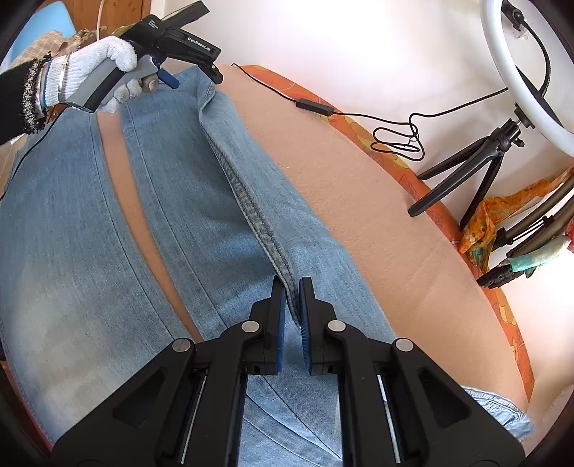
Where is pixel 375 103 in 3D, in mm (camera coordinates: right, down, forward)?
(154, -220, 329)

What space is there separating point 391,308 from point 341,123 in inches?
12.04

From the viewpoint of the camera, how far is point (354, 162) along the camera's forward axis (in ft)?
0.974

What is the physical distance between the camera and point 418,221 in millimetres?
267

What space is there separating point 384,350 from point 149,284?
16.0 centimetres

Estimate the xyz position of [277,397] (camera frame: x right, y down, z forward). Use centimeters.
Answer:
(-0.8, 12.2, 12.3)

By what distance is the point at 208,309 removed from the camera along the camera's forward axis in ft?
0.465

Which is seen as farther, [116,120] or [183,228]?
[116,120]

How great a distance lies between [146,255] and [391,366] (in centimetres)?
17.8

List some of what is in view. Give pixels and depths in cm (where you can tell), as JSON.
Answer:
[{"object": "black tripod", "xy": [477, 162]}, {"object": "beige blanket", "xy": [377, 216], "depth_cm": 25.3}]

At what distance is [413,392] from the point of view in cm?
4.1

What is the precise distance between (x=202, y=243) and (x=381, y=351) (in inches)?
5.81

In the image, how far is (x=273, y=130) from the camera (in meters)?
0.297

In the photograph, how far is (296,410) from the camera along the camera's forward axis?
0.121m

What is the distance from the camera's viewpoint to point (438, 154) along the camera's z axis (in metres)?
0.286

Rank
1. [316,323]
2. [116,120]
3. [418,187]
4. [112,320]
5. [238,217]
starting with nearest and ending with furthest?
[316,323], [112,320], [238,217], [116,120], [418,187]

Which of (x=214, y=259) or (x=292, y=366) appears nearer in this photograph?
(x=292, y=366)

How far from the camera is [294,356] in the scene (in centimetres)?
14.4
